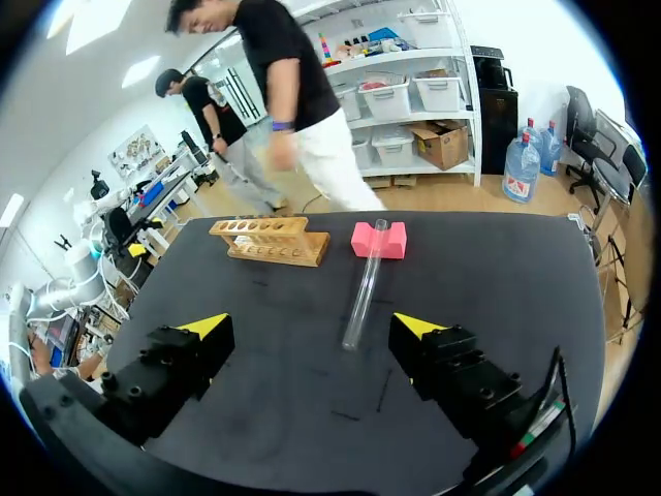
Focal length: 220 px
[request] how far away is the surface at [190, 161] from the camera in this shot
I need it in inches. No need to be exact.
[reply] 134 inches
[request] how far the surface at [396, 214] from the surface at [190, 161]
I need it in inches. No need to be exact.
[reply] 164 inches
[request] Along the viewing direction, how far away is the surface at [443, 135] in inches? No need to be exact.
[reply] 43 inches
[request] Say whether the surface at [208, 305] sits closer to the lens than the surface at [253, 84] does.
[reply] Yes
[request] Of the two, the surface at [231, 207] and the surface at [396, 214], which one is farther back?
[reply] The surface at [231, 207]
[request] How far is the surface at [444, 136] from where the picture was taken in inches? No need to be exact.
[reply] 43 inches
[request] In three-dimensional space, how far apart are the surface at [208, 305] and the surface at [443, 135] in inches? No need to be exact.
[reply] 58 inches
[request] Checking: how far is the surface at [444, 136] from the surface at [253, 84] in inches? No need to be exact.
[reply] 134 inches
